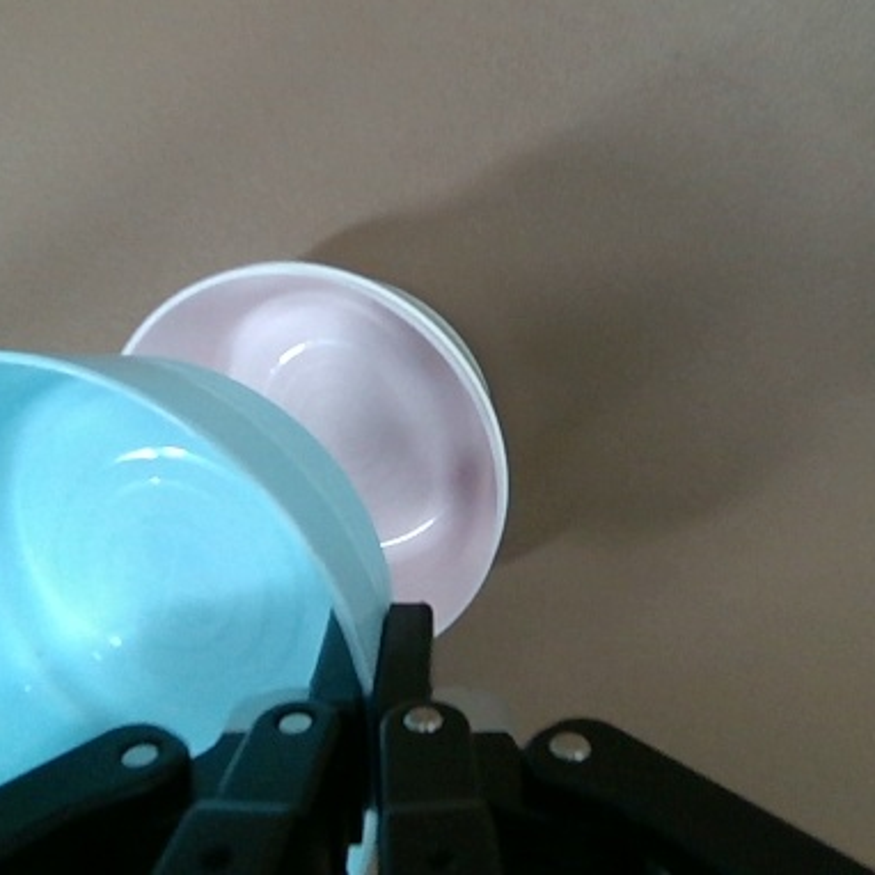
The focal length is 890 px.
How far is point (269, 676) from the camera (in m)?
0.195
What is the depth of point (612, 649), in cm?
28.9
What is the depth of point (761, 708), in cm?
28.1
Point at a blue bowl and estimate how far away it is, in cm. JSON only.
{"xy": [49, 580], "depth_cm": 19.4}
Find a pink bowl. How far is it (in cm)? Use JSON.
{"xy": [356, 406], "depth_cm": 27.2}
